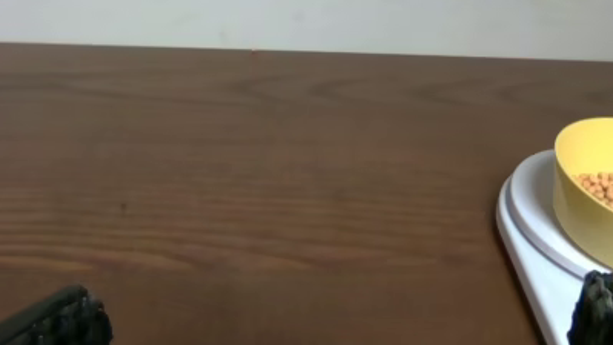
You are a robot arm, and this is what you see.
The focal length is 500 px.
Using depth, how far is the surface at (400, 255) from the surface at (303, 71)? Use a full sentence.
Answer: The estimated distance from the surface at (303, 71) to the surface at (400, 255) is 293 millimetres.
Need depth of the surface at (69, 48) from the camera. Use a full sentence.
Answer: The distance from the camera to the surface at (69, 48) is 588 millimetres.
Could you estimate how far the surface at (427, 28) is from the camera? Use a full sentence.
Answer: The depth of the surface at (427, 28) is 594 millimetres.
